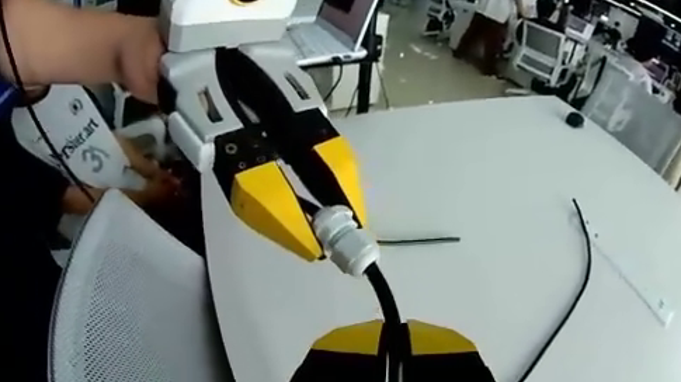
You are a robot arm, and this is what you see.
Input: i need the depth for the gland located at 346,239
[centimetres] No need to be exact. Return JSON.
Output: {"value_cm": 12}
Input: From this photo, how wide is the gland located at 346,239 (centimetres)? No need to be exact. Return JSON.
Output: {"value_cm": 2}
